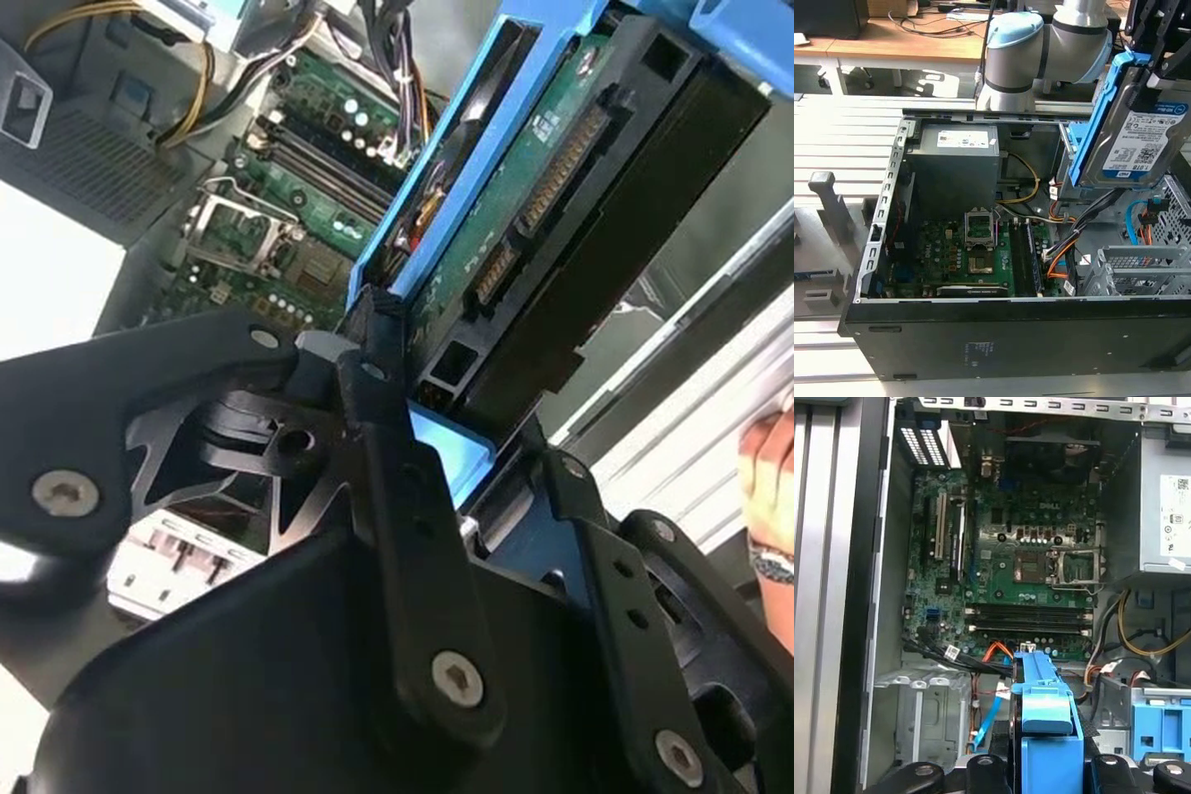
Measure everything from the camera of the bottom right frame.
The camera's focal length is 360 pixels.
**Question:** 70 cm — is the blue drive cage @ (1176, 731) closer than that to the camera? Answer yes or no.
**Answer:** Yes

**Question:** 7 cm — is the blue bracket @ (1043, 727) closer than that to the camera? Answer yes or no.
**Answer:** No

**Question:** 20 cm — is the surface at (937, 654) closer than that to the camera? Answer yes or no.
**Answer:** No

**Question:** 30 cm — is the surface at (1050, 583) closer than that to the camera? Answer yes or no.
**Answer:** No

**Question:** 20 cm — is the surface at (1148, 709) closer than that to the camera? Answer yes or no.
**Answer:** No

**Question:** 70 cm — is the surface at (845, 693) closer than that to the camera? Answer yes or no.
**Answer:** Yes

